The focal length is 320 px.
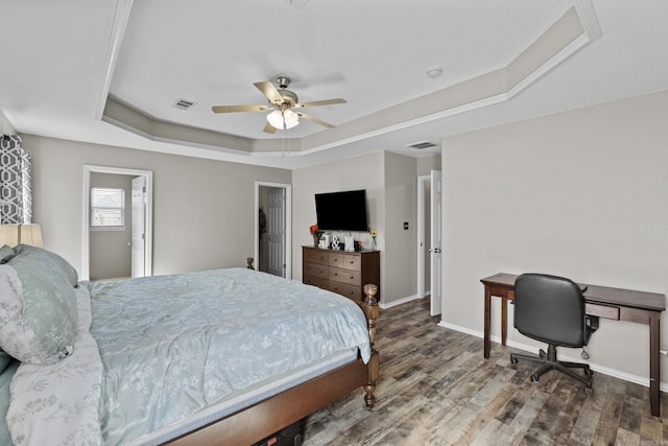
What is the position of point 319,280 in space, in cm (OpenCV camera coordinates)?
(-24, 98, 535)

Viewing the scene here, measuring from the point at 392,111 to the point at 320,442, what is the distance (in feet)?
10.9

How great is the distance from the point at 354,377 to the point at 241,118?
341 cm

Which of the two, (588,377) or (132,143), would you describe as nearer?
(588,377)

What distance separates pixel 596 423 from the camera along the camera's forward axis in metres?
2.14

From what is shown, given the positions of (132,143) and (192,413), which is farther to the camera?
(132,143)

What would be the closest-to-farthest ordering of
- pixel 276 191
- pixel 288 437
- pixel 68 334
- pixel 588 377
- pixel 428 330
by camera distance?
pixel 68 334 < pixel 288 437 < pixel 588 377 < pixel 428 330 < pixel 276 191

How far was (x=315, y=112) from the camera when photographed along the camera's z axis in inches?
154

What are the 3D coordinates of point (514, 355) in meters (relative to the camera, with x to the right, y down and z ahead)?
(1.68, 1.24, 2.95)

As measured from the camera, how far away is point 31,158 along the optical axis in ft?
12.9

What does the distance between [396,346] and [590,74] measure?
2906 mm

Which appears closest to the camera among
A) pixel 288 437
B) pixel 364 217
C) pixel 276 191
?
pixel 288 437

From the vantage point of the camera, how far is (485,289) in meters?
3.18

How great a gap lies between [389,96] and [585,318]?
2.70 metres

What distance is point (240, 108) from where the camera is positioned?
273 centimetres

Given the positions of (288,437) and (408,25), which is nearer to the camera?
(288,437)

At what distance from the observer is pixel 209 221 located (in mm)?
5426

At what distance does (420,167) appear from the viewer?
5.31 meters

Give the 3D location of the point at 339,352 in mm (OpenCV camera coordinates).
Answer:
(39, 881, 2145)

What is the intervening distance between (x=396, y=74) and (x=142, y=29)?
2.04 m

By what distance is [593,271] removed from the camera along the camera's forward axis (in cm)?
291

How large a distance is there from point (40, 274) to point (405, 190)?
4509 mm

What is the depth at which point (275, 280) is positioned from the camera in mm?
3002
